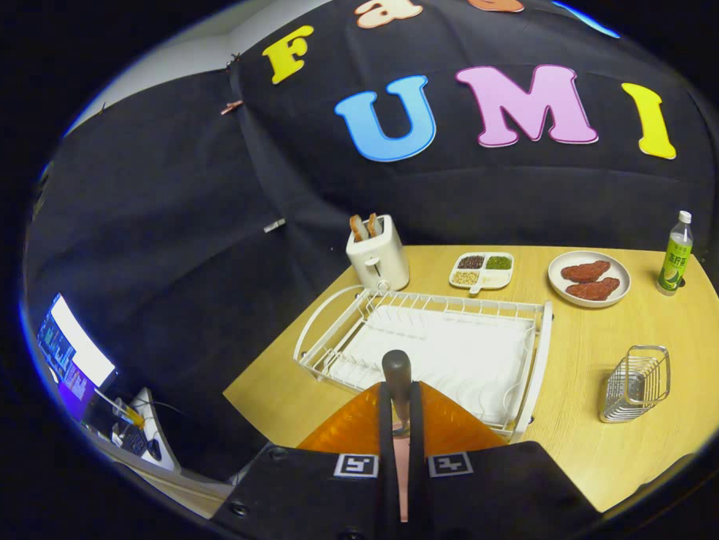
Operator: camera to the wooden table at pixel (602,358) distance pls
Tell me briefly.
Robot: Estimated at 0.254 m.
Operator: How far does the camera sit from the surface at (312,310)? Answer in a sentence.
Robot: I'd estimate 0.749 m.
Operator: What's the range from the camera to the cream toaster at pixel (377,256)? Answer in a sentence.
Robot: I'd say 0.592 m.
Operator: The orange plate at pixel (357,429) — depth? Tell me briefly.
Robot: Looks like 0.088 m.
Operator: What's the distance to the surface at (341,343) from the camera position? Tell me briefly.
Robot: 0.541 m from the camera.
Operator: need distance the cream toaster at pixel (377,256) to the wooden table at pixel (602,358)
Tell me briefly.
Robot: ~0.521 m
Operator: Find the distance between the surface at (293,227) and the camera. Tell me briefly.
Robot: 0.996 m, roughly.
